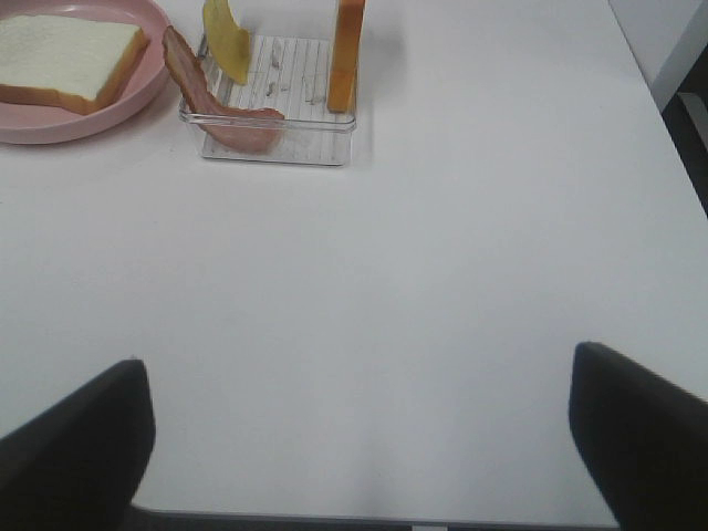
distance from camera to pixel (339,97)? 18.7 in
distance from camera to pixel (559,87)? 20.9 in
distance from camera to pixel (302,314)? 14.7 in
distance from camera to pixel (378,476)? 12.5 in
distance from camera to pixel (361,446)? 12.8 in
